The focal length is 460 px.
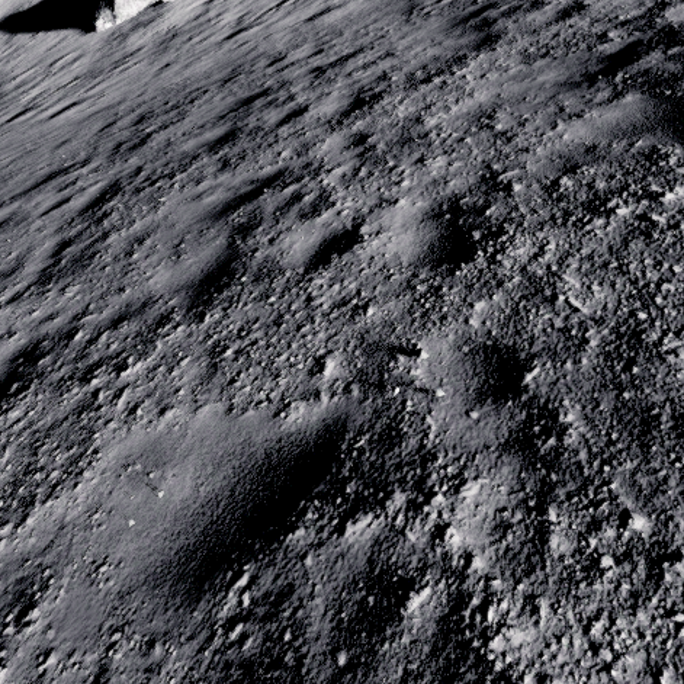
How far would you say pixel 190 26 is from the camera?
54.0 ft

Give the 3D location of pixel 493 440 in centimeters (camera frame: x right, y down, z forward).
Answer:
(74, 50, 236)

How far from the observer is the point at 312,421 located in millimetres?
2744

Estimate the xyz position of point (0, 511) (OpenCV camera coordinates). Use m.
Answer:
(-2.27, 1.13, 2.83)

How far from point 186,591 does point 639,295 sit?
2935 millimetres

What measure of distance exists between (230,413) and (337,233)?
2091 millimetres

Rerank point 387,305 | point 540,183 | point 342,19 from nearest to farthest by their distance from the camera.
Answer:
point 387,305 → point 540,183 → point 342,19

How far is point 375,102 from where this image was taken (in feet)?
21.8

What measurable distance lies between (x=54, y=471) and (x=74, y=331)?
5.74 ft

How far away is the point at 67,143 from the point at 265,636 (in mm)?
12010

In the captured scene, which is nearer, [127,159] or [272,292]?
[272,292]

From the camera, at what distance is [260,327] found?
356 cm

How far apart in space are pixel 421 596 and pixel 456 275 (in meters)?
2.19

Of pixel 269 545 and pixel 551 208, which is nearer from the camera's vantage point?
pixel 269 545

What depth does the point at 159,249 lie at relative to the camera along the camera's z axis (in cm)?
511

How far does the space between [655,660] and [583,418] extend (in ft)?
3.30

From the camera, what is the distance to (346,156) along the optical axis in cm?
555

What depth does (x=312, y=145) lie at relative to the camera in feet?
20.0

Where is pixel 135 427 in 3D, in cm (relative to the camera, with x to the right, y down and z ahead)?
(-144, 60, 308)

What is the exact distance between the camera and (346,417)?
2704 millimetres

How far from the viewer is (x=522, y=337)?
282cm

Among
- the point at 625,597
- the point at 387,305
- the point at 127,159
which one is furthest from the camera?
the point at 127,159

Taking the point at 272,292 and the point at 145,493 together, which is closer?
the point at 145,493
